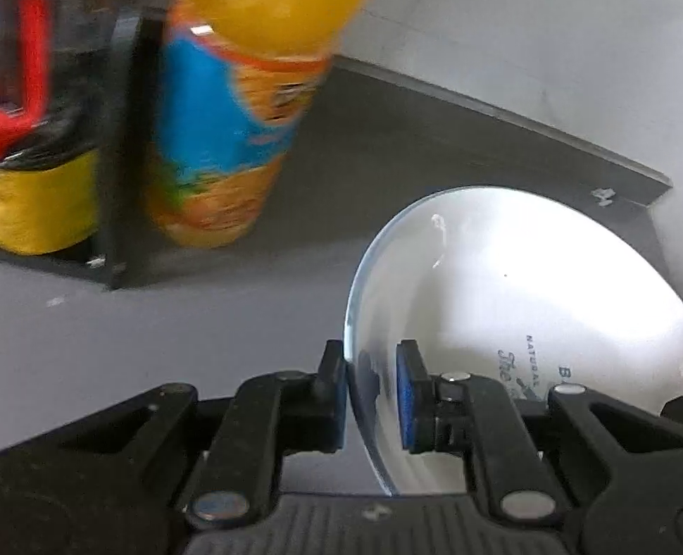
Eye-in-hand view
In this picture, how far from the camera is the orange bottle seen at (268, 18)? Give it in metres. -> About 0.186 m.
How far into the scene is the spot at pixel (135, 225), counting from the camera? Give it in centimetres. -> About 33.1 cm.
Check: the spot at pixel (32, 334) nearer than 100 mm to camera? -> No.
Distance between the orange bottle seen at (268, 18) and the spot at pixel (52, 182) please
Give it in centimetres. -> About 13.1 cm.
